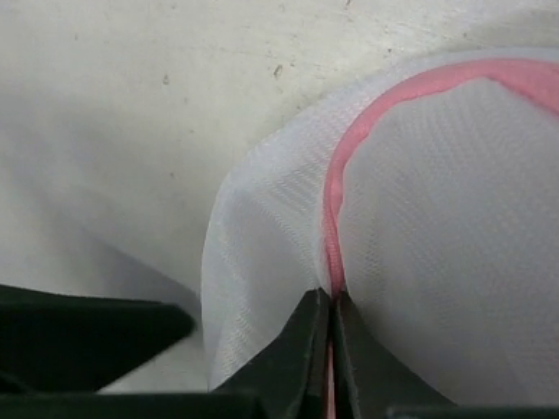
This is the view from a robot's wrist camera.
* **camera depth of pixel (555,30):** 9.4 centimetres.
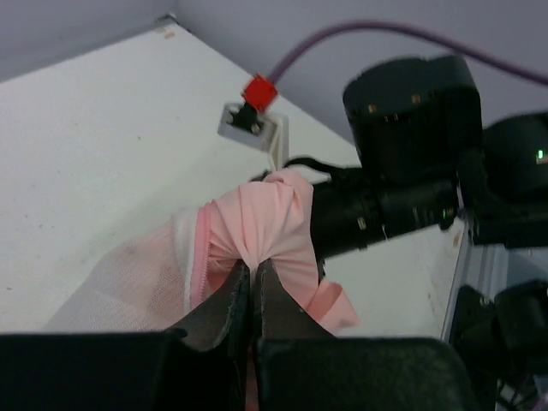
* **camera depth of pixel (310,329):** 7.5 centimetres.
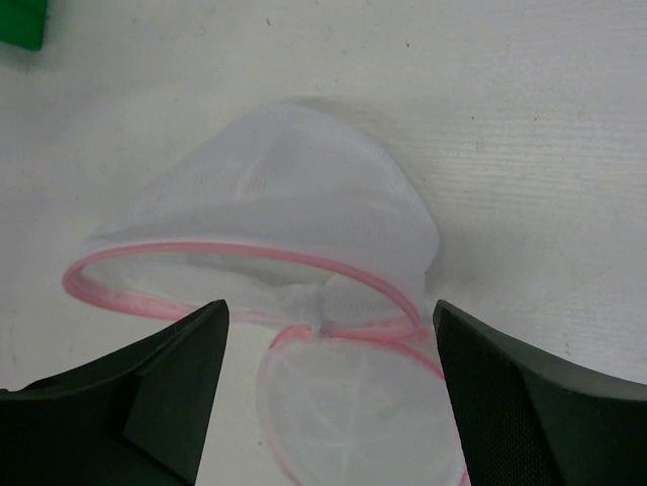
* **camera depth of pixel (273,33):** 29.1 centimetres.
